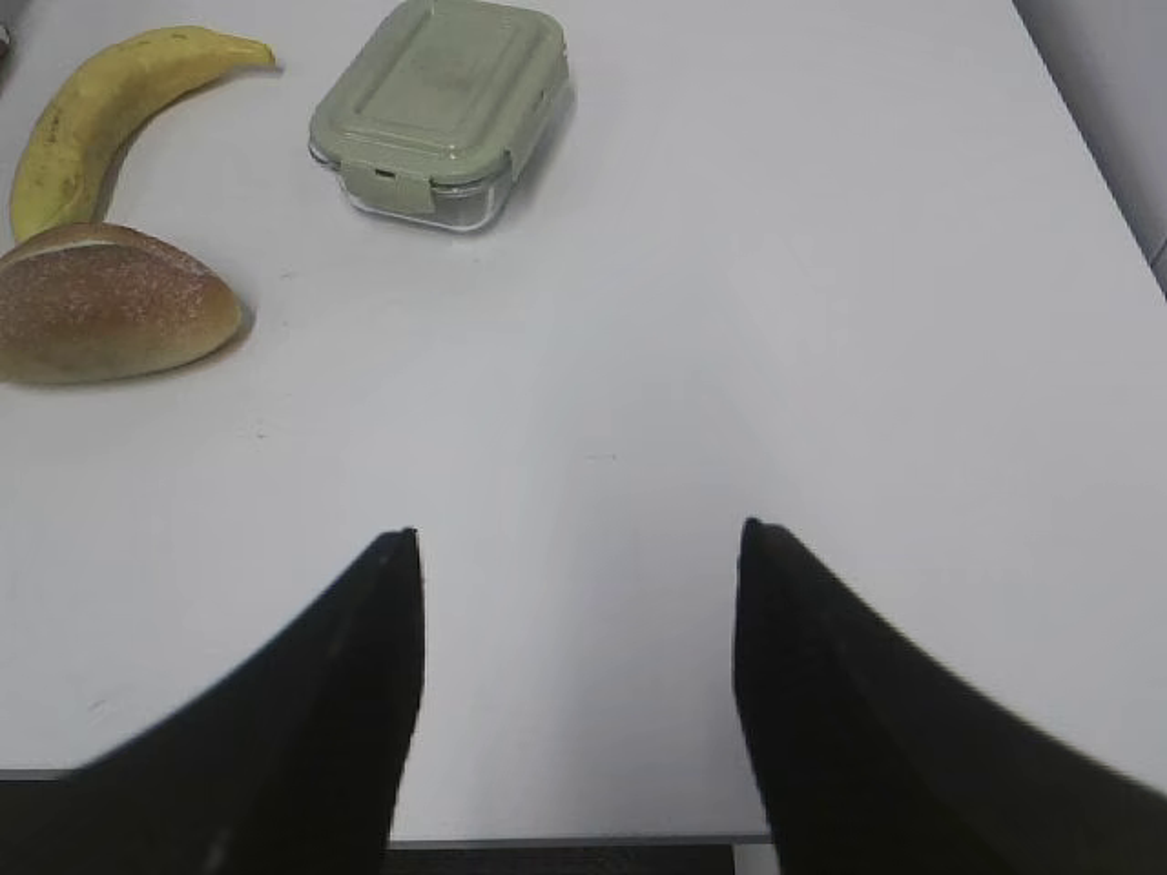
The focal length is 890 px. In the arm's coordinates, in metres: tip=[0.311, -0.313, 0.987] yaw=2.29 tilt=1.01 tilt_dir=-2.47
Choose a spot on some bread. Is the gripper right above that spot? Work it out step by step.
Bread: at (99, 325)
Where the gripper would land: (523, 836)
Error right in the image ≈ -0.179 m
Error up in the image ≈ 0.190 m
Image right, in the arm's axes = (cos(yaw), sin(yaw)) = (cos(2.29), sin(2.29)) = (-0.659, 0.752)
Image up, in the arm's axes = (-sin(yaw), cos(yaw)) = (-0.752, -0.659)
Move = error right × image right + error up × image up = -0.179 × (-0.659, 0.752) + 0.190 × (-0.752, -0.659) = (-0.025, -0.260) m
Goal = tip + move = (0.311, -0.313) + (-0.025, -0.260) = (0.286, -0.573) m
Length of the move = √((-0.025)² + (-0.260)²) = 0.261 m
Lined up (within 0.02 m)? 0.261 ≥ 0.02, so no
